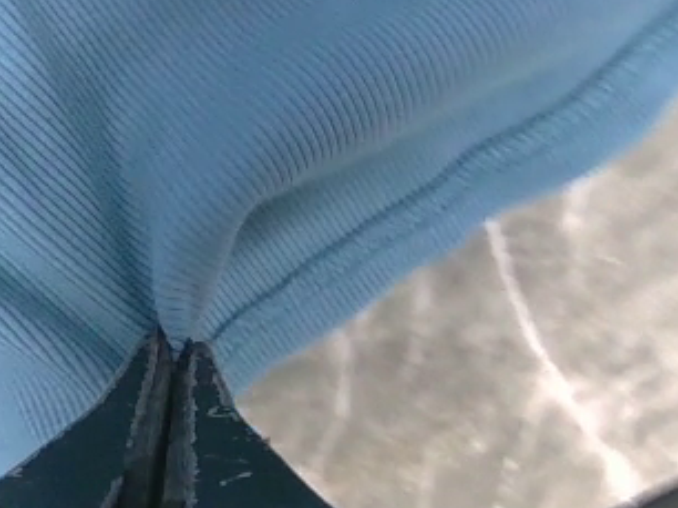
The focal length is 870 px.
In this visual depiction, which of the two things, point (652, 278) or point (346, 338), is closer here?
point (346, 338)

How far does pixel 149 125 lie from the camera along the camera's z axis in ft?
0.487

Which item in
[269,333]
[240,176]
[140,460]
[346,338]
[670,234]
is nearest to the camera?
[140,460]

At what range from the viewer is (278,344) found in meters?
0.183

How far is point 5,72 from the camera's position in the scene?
13.5 cm

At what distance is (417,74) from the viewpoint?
154mm

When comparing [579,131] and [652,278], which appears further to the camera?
[652,278]

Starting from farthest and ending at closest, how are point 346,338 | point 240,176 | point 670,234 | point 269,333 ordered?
point 670,234 → point 346,338 → point 269,333 → point 240,176

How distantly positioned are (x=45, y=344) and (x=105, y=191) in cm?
3.0

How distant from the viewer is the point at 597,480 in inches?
10.15

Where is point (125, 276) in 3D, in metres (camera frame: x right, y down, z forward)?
(-0.039, 0.004, 0.154)

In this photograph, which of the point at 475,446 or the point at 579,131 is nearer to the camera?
the point at 579,131

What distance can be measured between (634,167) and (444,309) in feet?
0.176

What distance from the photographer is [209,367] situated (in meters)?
0.128

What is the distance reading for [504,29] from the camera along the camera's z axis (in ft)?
0.525

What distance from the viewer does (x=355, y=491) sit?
22.6 cm

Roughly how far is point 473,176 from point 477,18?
0.124 feet

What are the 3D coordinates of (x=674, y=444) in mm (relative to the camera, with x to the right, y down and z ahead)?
(95, 54, 262)

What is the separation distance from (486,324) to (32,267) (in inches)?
4.42

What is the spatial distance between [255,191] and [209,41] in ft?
0.090

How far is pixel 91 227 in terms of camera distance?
0.488 feet

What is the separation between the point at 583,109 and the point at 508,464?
10.2cm

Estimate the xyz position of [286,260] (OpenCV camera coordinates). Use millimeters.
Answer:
(-11, 1, 175)
